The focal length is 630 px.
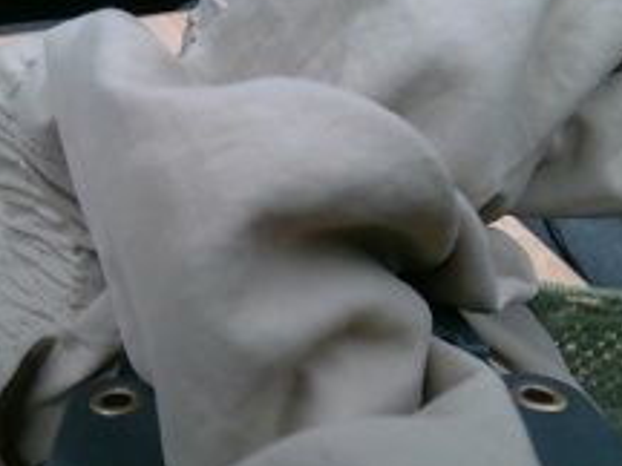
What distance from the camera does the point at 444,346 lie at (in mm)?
87

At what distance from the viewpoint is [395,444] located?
0.061 metres

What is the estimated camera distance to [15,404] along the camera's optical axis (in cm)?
9.6

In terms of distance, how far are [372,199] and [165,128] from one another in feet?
0.088

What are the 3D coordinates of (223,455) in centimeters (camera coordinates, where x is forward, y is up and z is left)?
(6.8, -2.5, 1.0)

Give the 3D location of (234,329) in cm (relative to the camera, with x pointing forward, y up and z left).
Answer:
(6.8, -1.1, 0.9)

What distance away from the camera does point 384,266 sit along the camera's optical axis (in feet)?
0.285

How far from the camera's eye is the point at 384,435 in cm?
6.2

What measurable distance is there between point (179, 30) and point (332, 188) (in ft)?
1.933

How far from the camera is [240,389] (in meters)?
0.069

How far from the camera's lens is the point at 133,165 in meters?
0.077

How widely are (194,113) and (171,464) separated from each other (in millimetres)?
42

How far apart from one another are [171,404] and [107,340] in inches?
1.27

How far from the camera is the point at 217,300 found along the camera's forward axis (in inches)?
2.70

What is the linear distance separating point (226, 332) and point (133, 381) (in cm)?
2.1

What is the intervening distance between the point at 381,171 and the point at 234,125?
0.061 ft

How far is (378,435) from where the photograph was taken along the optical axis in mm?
61

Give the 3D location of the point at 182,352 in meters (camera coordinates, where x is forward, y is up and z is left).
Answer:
(0.069, -0.014, 0.015)
